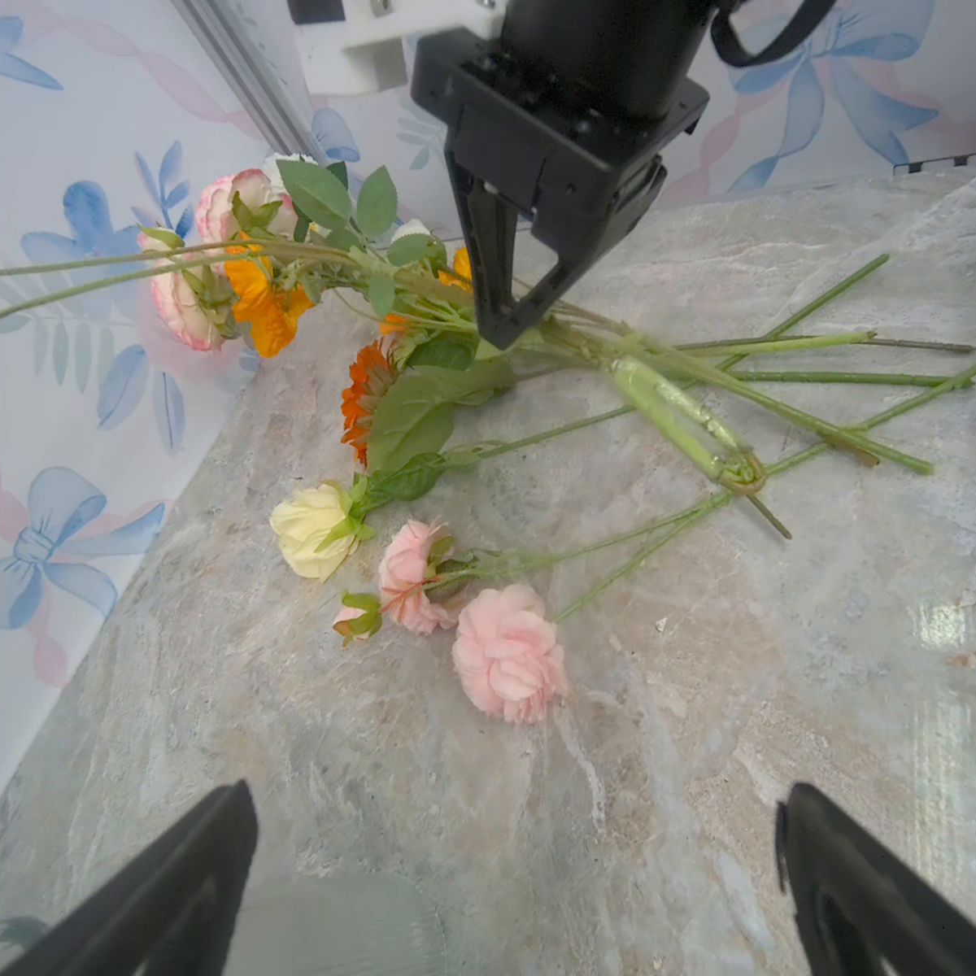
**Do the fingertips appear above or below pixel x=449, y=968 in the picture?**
above

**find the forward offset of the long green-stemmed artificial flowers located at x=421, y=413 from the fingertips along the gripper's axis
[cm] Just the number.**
38.2

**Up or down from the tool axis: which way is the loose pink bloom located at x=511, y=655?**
down

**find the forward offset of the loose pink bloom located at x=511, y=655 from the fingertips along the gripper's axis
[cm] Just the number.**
17.5

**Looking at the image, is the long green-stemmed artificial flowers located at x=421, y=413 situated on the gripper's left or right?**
left

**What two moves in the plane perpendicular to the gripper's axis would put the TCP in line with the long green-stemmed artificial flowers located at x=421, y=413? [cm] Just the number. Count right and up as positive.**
[-7.2, -5.8]

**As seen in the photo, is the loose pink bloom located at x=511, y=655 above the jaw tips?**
yes

